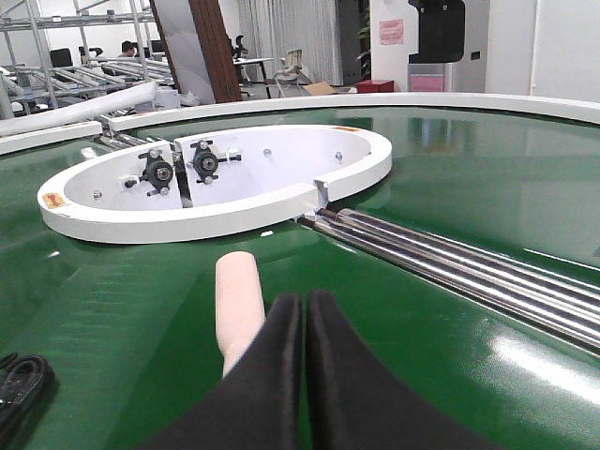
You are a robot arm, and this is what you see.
point (254, 353) distance to camera - 88 millimeters
additional distance point (167, 127) beyond point (21, 327) - 1067 millimeters
measured depth of point (187, 60) - 2175 millimeters
estimated depth of point (267, 303) - 467 millimeters
larger camera distance point (566, 125) or point (382, 346) - Point (566, 125)
est. distance point (267, 303) to point (382, 346) - 131 millimeters
